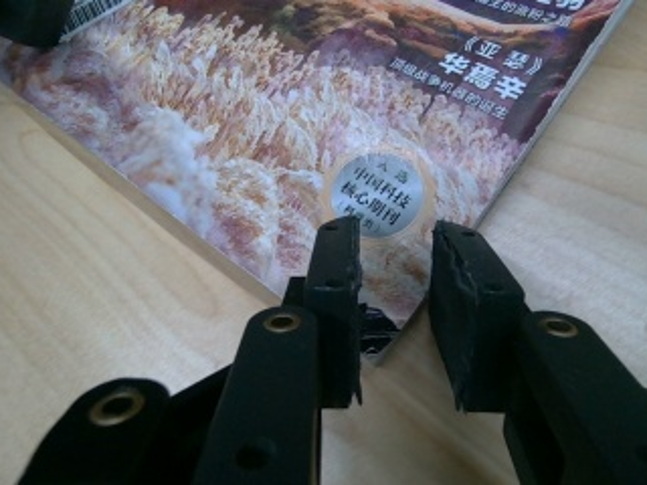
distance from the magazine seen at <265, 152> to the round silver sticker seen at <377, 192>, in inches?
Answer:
Approximately 1.4 inches
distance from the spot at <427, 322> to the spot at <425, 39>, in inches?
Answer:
Approximately 3.1 inches
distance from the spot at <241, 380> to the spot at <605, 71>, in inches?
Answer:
Approximately 5.3 inches
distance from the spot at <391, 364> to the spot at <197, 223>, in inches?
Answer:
Approximately 2.8 inches
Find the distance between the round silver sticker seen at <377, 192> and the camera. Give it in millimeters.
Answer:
Approximately 101 millimeters
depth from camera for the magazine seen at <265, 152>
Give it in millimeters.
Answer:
Approximately 118 millimeters
